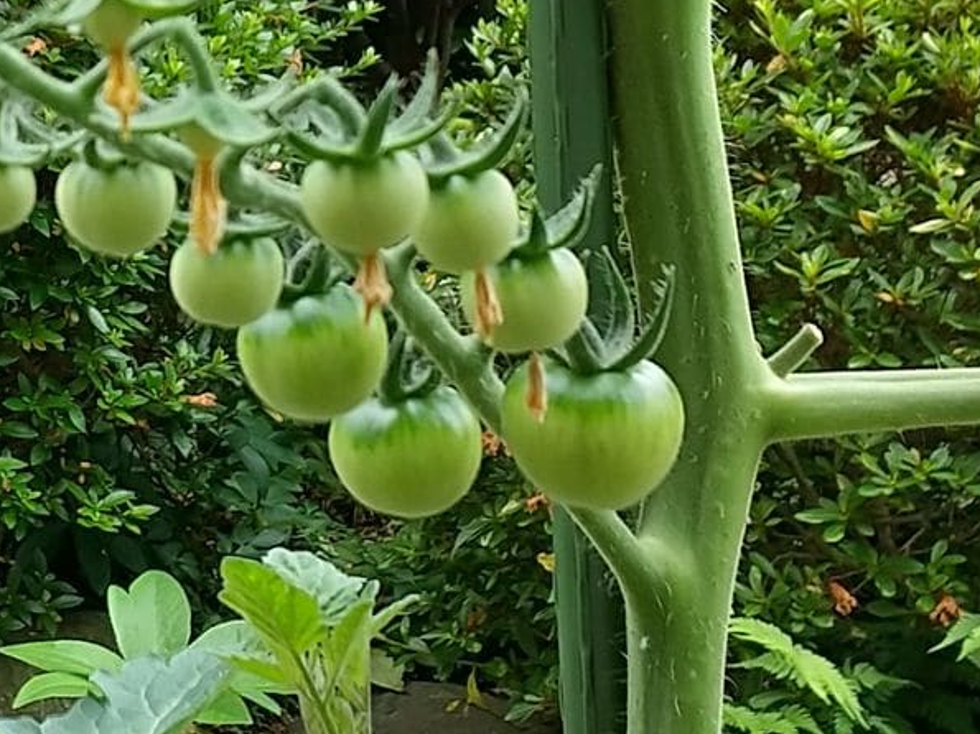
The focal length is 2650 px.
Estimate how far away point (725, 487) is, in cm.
42.9
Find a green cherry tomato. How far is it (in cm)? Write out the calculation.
Position in the image: (595, 433)
Edge pixels: (504, 430), (679, 435)
Span in pixels = √((679 - 504)² + (435 - 430)²) = 175 px
Real span ≈ 2.4 cm
Depth = focal length × real span / span in pixels = 2650 × 2.4 / 175 = 36.3 cm
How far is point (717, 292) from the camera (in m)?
0.429
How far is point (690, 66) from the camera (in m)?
0.438
